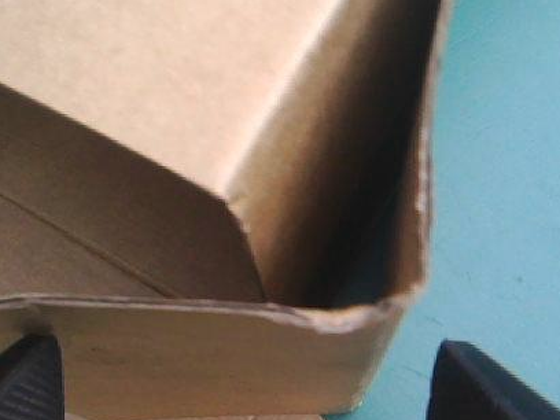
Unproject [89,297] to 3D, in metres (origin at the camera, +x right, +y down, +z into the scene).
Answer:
(-0.079, 0.036, 0.279)

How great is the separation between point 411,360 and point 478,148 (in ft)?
0.311

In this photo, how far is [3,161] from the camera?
0.302 metres

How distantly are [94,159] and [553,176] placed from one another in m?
0.196

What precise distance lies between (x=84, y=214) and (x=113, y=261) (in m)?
0.026

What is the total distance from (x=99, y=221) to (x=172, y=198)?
33mm

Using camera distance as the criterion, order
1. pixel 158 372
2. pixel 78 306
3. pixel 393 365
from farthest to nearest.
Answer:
pixel 393 365
pixel 158 372
pixel 78 306

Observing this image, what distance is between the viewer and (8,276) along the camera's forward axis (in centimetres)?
28.4

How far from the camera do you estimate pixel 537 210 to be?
0.283 meters

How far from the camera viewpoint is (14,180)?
0.298 meters

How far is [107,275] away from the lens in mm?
281

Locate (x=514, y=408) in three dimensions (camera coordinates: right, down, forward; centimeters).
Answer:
(3.2, 2.7, 9.6)

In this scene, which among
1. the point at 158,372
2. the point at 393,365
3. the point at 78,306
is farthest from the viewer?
the point at 393,365

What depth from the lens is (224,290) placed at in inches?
10.85

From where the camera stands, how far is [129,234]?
0.287 metres

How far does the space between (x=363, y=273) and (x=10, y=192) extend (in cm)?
15.9

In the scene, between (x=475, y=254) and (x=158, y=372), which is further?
(x=475, y=254)

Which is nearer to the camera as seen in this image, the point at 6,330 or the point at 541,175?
the point at 6,330

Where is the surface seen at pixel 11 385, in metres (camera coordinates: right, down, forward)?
(-0.038, 0.025, 0.096)

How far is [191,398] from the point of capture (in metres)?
0.201

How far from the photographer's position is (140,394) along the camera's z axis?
188 millimetres

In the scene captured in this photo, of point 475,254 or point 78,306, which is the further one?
point 475,254
